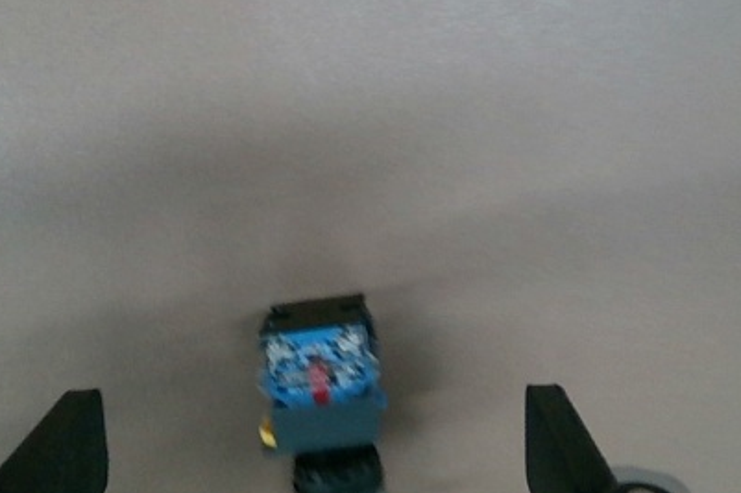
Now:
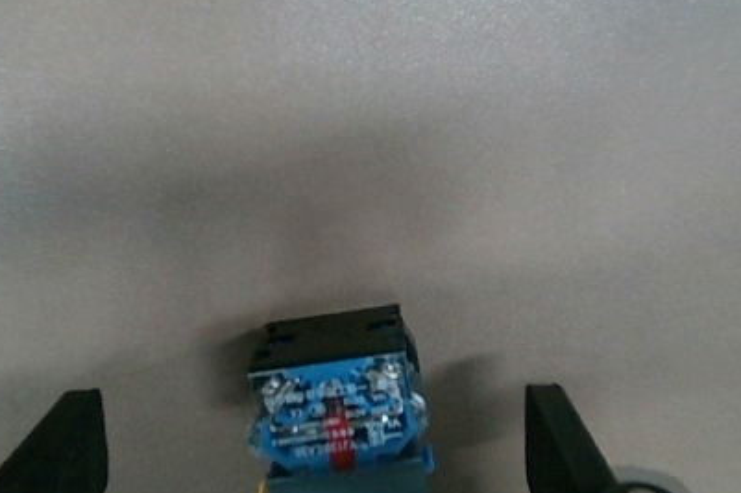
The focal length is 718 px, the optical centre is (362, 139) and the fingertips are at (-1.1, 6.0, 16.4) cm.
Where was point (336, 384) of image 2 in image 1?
[317, 346]
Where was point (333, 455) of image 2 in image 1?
[315, 394]
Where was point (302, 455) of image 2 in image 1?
[294, 393]
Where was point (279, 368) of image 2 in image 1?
[278, 334]
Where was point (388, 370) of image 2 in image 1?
[353, 338]
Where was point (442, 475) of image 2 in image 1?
[390, 410]
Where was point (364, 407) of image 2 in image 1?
[336, 362]
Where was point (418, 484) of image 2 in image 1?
[373, 415]
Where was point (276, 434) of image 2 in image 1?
[276, 379]
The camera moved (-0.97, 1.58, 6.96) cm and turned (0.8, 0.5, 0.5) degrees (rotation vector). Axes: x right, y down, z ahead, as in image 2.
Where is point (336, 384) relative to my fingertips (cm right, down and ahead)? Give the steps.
In image 1: (317, 346)
Lens distortion: small
With the camera's turn undone = (317, 346) rotated by (-0.8, -0.5, -0.5) degrees = (312, 357)
Parallax in y = 357 - 384 = -27 px
Pixels from centre = 357 - 139 = 218 px
Depth = (focal length * move down - pixels from centre * move ahead) / parallax = (718 * 1.58 - 218 * 6.96) / (-27) = (1134.44 - 1517.28) / (-27) = -382.84 / (-27) = 14.2 cm
Right of the camera = (x - centre x) * depth / focal length = (336 - 362) * 14.2 / 718 = -0.5 cm
Down from the camera = (y - centre y) * depth / focal length = (384 - 139) * 14.2 / 718 = 4.8 cm
Offset = (right, down, depth) - fingertips = (-0.5, 4.8, 14.2) - (-1.1, 6.0, 16.4) = (0.6, -1.2, -2.2) cm
Between the fingers? maybe
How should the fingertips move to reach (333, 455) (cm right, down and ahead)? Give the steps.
In image 1: (315, 394)
Lens distortion: small
With the camera's turn undone = (315, 394) rotated by (-0.8, -0.5, -0.5) degrees = (311, 406)
Parallax in y = 406 - 455 = -49 px
Pixels from centre = 406 - 139 = 267 px
Depth = (focal length * move down - pixels from centre * move ahead) / parallax = (718 * 1.58 - 267 * 6.96) / (-49) = (1134.44 - 1858.32) / (-49) = -723.88 / (-49) = 14.8 cm
Right of the camera = (x - centre x) * depth / focal length = (333 - 362) * 14.8 / 718 = -0.6 cm
Down from the camera = (y - centre y) * depth / focal length = (455 - 139) * 14.8 / 718 = 6.5 cm
Offset = (right, down, depth) - fingertips = (-0.6, 6.5, 14.8) - (-1.1, 6.0, 16.4) = (0.5, 0.5, -1.6) cm
Between the fingers? yes
